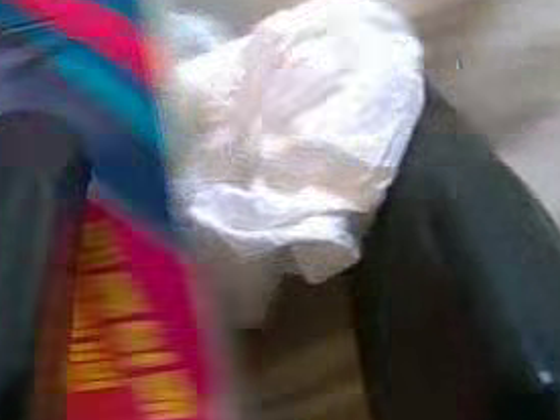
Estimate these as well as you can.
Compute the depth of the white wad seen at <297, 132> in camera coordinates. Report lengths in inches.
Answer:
3.1
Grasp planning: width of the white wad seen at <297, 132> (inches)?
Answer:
1.1
